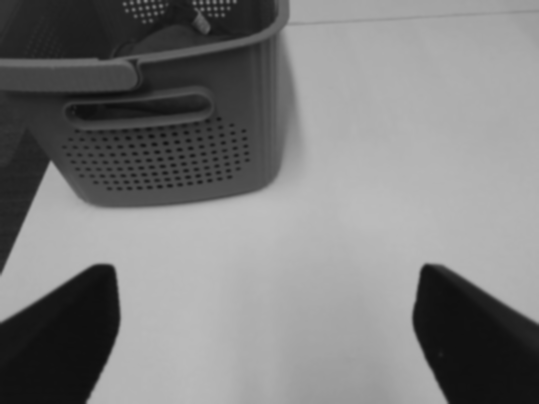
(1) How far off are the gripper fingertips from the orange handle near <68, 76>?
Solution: Looks like 24.8 centimetres.
